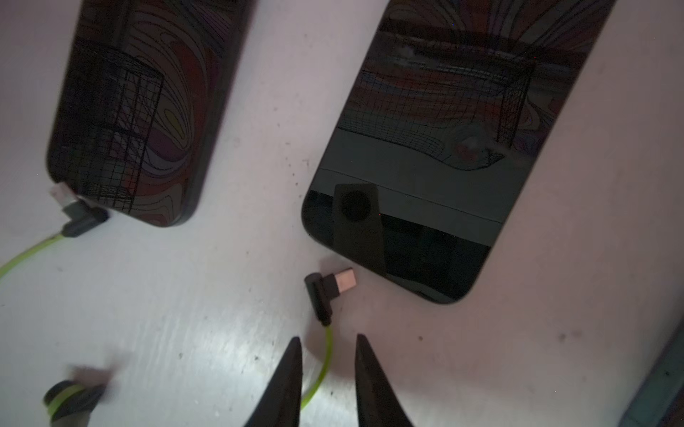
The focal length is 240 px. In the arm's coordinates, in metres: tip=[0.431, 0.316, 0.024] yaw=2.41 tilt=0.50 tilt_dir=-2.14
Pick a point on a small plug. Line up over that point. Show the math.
Small plug: at (324, 288)
Spot straight below the gripper: (333, 339)
Offset right in the picture ≈ -0.002 m
Offset up in the picture ≈ 0.022 m
Picture right, in the arm's axes = (cos(yaw), sin(yaw)) = (cos(2.41), sin(2.41)) = (-0.744, 0.668)
Picture up, in the arm's axes = (-sin(yaw), cos(yaw)) = (-0.668, -0.744)
Move = offset right × picture right + offset up × picture up = -0.002 × (-0.744, 0.668) + 0.022 × (-0.668, -0.744) = (-0.013, -0.018) m
New position = tip + move = (0.431, 0.316) + (-0.013, -0.018) = (0.418, 0.298) m
Distance to move = √((-0.013)² + (-0.018)²) = 0.022 m
Already lined up (within 0.02 m)? 0.022 ≥ 0.02, so no
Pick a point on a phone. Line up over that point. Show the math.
Phone: at (459, 94)
Spot straight below the gripper: (333, 339)
Offset right in the picture ≈ 0.050 m
Offset up in the picture ≈ 0.093 m
Picture right, in the arm's axes = (cos(yaw), sin(yaw)) = (cos(2.41), sin(2.41)) = (-0.744, 0.668)
Picture up, in the arm's axes = (-sin(yaw), cos(yaw)) = (-0.668, -0.744)
Move = offset right × picture right + offset up × picture up = 0.050 × (-0.744, 0.668) + 0.093 × (-0.668, -0.744) = (-0.099, -0.036) m
New position = tip + move = (0.431, 0.316) + (-0.099, -0.036) = (0.332, 0.280) m
Distance to move = √((-0.099)² + (-0.036)²) = 0.105 m
Already lined up (within 0.02 m)? 0.105 ≥ 0.02, so no
